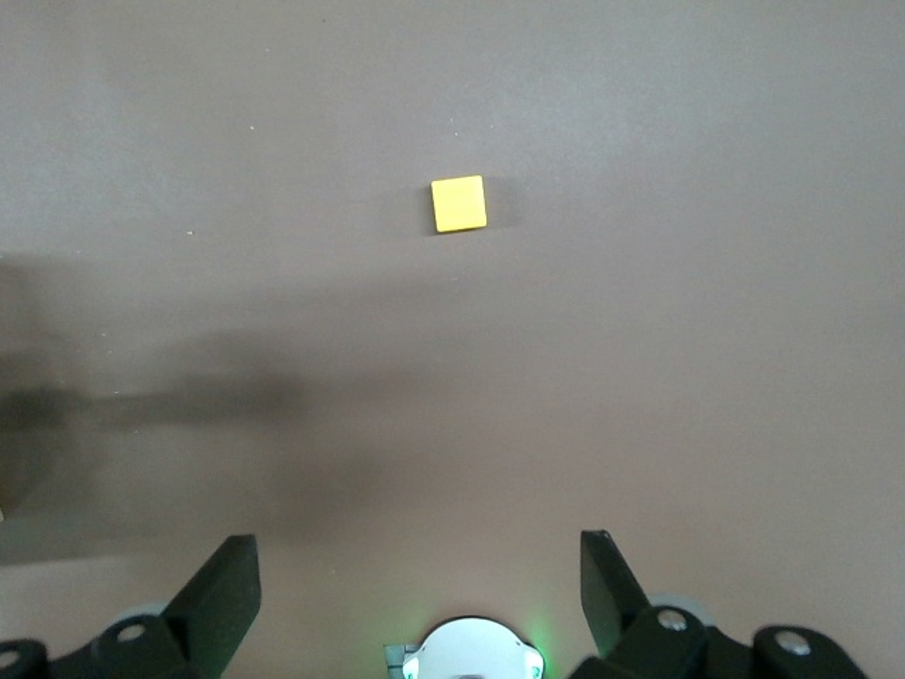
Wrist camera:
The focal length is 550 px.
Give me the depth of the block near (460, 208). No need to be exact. The block near (460, 208) sits about 22 in away.
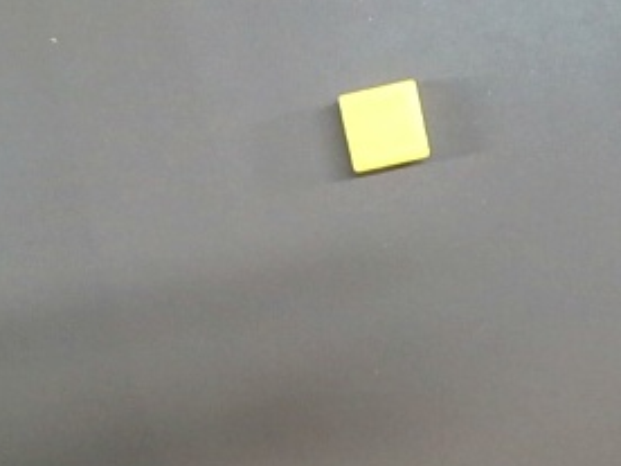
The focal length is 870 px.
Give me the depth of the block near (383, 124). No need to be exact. The block near (383, 124) sits about 22 in away.
